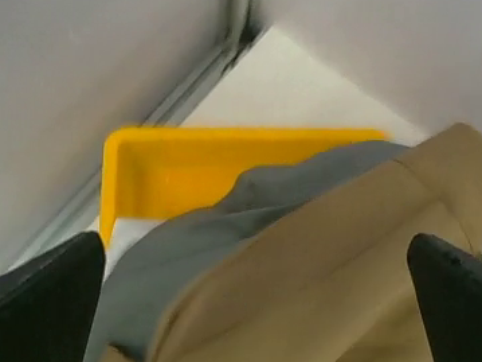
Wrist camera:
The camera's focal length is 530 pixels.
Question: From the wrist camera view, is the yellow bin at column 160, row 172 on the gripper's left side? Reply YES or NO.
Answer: YES

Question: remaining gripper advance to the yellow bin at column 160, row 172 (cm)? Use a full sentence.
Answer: The approach depth from the fingertips to the yellow bin at column 160, row 172 is about 22.3 centimetres.

